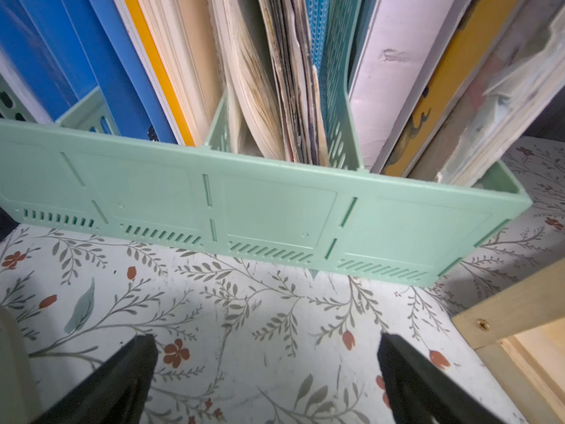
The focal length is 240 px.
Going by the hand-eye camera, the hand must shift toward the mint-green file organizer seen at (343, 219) up.
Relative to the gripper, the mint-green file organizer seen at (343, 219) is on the right.
